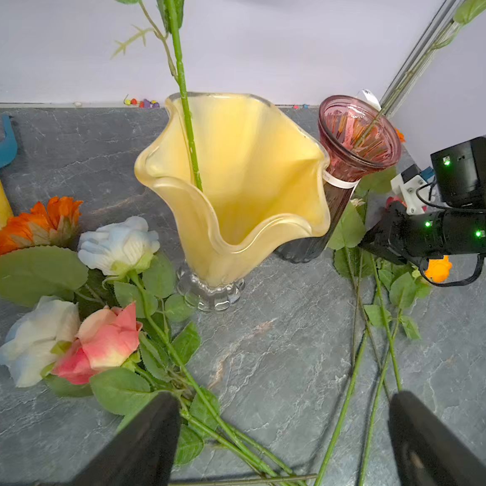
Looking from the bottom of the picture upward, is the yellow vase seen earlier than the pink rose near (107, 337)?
no

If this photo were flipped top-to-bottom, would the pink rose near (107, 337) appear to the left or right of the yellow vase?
left

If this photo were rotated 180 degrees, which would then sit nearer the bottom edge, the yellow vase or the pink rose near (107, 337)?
the yellow vase

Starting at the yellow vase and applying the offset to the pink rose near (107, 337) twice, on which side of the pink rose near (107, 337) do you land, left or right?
left

